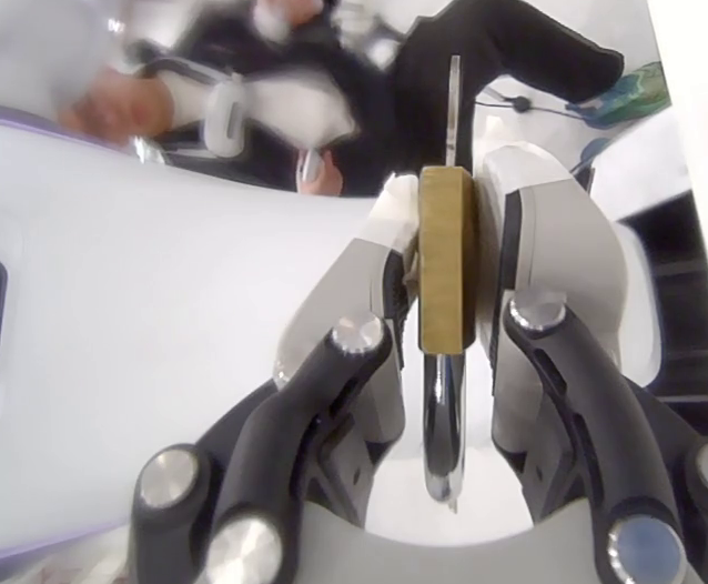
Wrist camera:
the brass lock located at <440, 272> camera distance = 4 in
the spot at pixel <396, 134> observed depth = 42 in
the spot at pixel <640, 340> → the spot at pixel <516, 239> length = 15 in
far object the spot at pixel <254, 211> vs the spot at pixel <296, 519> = the spot at pixel <254, 211>
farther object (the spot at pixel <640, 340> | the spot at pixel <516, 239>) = the spot at pixel <640, 340>
